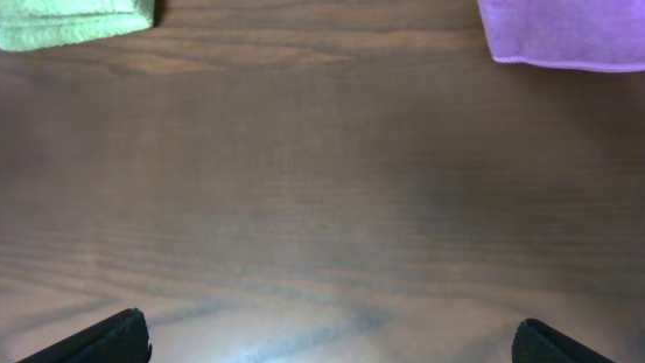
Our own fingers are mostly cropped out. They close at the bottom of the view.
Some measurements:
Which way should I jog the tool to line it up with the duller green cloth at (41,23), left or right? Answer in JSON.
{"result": "left"}
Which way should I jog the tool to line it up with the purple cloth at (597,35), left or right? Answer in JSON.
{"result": "right"}
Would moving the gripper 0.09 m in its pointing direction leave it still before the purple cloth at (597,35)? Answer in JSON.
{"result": true}
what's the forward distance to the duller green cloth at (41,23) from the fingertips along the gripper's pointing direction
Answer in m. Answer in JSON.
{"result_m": 0.281}
